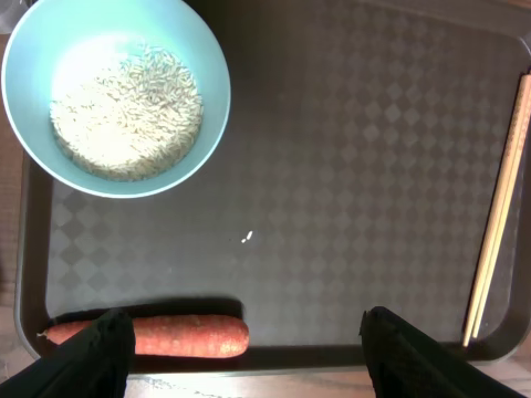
Q1. Which image direction, left or right, takes a centred tool toward the pale blue bowl at (71,32)? Return JSON.
A1. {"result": "left"}

Q2. Were the photo reflected across its vertical midline, where would the pale blue bowl at (71,32) end up, left or right? Return JSON.
A2. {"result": "right"}

Q3. Splitting the image down the middle, would the right piece hold less or more of the black tray at (349,171) than the left piece? Return JSON.
A3. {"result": "more"}

